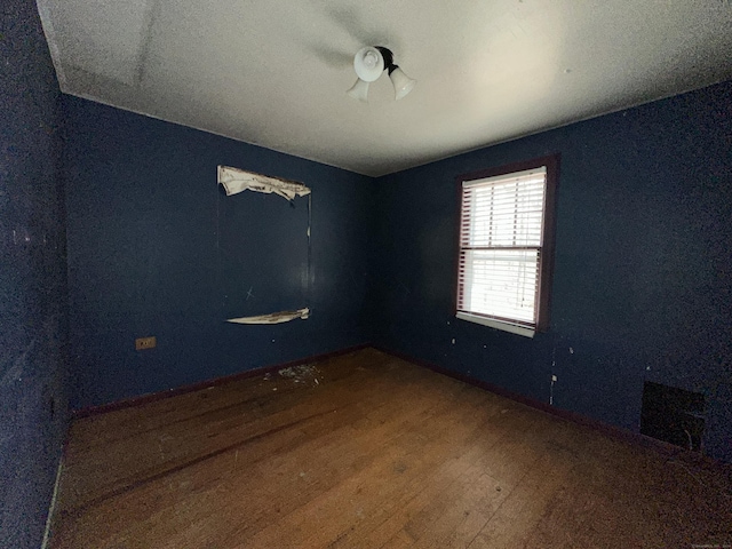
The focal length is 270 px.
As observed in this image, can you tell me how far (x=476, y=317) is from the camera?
2.96 metres

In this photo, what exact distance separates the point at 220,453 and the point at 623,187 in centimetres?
353

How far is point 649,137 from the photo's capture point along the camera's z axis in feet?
6.51

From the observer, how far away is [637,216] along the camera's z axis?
80.2 inches

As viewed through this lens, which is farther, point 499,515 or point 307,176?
point 307,176

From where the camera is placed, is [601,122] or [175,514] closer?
[175,514]

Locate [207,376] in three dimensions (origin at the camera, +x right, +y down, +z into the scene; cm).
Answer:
(-162, 105, 279)

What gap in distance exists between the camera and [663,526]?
1382mm

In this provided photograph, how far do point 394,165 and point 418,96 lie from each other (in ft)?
5.27

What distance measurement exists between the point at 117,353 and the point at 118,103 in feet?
6.79

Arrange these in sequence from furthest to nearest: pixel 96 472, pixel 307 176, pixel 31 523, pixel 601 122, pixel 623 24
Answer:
pixel 307 176 → pixel 601 122 → pixel 96 472 → pixel 623 24 → pixel 31 523

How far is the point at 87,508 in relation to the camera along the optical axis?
141 cm

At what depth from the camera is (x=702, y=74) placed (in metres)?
1.69

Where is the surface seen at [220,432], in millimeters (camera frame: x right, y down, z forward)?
(-1105, 1200, 2061)

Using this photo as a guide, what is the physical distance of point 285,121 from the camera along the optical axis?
245cm

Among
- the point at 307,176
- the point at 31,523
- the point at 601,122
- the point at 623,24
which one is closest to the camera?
the point at 31,523

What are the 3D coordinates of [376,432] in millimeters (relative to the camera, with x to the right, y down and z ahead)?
(84, 1232, 2115)

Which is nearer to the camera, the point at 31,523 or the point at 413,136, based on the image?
the point at 31,523

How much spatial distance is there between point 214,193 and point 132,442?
2.16 meters

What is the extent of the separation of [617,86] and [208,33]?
2550mm

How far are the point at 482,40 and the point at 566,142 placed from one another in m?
1.44

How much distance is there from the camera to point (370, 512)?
1.43 meters

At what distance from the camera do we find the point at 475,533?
4.40 feet
